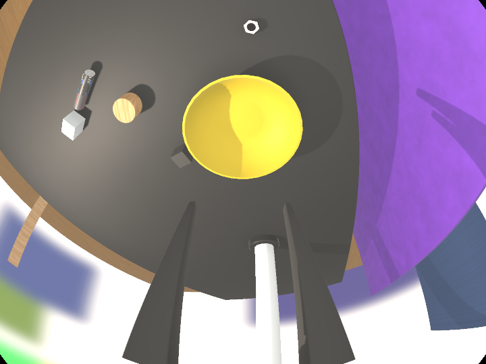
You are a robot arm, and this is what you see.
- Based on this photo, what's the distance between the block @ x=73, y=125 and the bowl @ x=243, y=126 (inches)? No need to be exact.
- About 12 inches.
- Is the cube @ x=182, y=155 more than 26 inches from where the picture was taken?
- Nope.
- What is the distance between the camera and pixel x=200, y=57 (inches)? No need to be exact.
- The camera is 8 inches from pixel x=200, y=57.
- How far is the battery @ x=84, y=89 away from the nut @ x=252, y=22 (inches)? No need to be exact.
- Approximately 10 inches.
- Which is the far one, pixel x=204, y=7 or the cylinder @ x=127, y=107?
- It would be the cylinder @ x=127, y=107.
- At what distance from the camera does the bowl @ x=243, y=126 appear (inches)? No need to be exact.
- Close to 10 inches.
